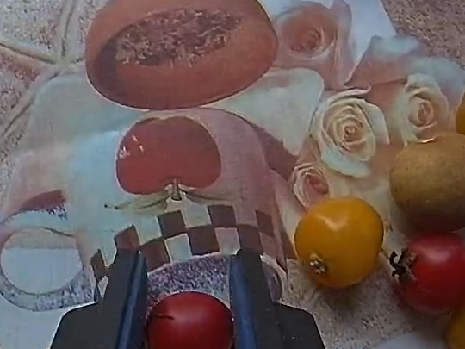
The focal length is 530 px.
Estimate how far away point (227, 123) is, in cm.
14.1
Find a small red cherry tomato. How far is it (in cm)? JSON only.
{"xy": [439, 269], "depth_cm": 11.8}
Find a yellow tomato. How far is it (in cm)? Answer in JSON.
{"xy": [338, 238], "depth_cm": 12.0}
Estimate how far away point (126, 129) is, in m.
0.14
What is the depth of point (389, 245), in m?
0.14
